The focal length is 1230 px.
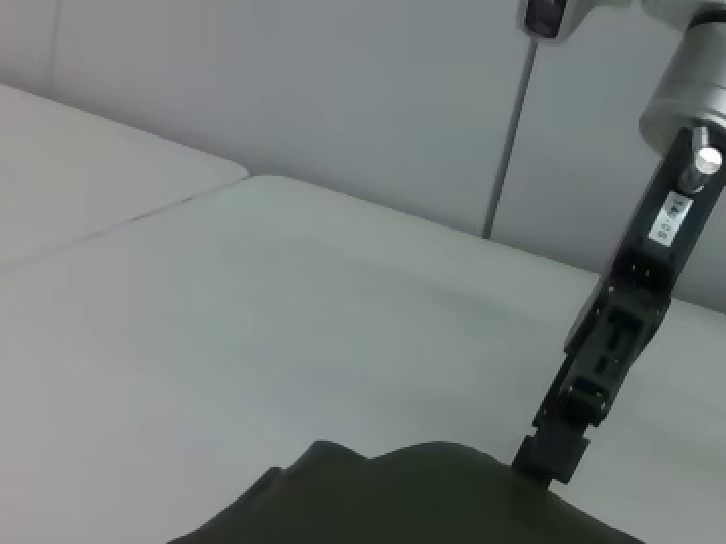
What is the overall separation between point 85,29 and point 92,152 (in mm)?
127

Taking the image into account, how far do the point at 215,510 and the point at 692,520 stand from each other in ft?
0.711

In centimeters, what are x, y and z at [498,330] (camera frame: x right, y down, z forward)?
(8.0, 3.5, 72.0)

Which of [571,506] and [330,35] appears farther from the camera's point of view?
[330,35]

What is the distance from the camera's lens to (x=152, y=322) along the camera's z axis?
2.075ft

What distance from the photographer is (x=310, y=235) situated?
81.1 centimetres

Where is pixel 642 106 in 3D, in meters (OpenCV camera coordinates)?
(0.185, -0.110, 0.814)

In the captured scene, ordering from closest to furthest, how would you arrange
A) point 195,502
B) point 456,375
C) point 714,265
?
1. point 195,502
2. point 456,375
3. point 714,265

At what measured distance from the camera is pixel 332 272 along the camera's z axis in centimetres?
75.5

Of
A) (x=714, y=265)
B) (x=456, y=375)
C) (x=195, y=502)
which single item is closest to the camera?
(x=195, y=502)

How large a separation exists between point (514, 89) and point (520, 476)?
39.2 cm

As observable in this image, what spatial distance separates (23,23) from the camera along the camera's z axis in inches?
38.25

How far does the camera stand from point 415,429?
22.73 inches

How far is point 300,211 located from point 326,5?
0.493ft

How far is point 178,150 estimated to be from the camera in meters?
0.928

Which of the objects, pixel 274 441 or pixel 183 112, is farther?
pixel 183 112

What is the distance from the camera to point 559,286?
815 millimetres

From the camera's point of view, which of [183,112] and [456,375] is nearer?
[456,375]

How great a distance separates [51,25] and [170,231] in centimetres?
28.6

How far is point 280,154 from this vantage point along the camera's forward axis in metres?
0.926

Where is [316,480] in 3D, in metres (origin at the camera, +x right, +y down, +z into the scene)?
(-0.019, 0.086, 0.509)

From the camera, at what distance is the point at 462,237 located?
87.2 cm

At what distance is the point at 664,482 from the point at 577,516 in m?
0.095
